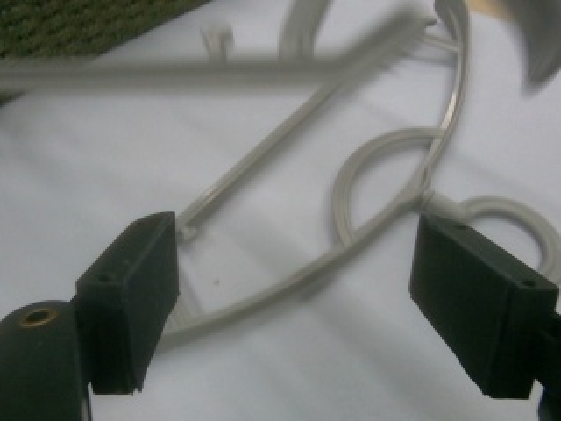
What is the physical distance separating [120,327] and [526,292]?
72 millimetres

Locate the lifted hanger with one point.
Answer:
(151, 74)

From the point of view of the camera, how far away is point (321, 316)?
0.202 metres

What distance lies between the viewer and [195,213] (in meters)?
0.232

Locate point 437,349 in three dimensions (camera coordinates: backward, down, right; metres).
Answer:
(-0.191, 0.069, 0.077)

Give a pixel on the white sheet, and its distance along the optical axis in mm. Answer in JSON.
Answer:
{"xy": [4, 202], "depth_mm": 254}

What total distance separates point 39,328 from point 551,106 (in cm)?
34.5

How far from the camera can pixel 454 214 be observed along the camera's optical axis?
22.7cm

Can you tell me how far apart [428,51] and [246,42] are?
163 millimetres

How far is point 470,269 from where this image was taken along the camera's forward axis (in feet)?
0.264

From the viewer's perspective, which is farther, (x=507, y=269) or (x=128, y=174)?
(x=128, y=174)

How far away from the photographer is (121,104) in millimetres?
311

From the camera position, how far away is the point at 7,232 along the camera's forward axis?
24.0cm

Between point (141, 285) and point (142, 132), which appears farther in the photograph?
point (142, 132)

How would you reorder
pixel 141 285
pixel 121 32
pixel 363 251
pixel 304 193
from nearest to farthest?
pixel 141 285 < pixel 363 251 < pixel 304 193 < pixel 121 32

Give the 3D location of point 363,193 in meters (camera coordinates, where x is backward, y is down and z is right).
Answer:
(-0.248, -0.011, 0.053)

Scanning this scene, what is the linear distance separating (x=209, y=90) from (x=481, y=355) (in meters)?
0.291

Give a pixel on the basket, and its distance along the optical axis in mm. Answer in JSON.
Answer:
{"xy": [20, 44], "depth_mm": 301}

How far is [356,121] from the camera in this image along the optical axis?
288 mm

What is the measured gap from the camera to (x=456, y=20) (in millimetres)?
351
